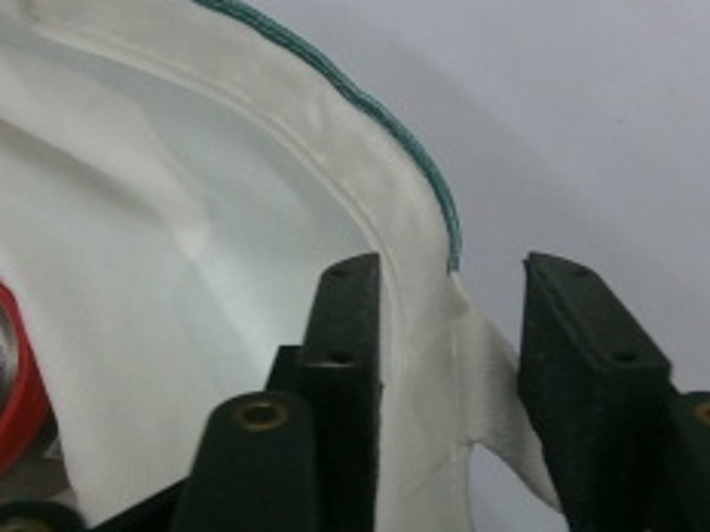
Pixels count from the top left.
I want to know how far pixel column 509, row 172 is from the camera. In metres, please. Approx. 0.278 meters
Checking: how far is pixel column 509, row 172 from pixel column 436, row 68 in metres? Approx. 0.059 meters
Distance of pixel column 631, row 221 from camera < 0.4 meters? Yes
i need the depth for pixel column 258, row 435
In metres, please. Approx. 0.066 meters
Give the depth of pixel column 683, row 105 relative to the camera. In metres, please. Approx. 0.290 meters
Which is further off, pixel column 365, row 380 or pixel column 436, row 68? Pixel column 436, row 68
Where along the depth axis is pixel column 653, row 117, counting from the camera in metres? Approx. 0.288 meters
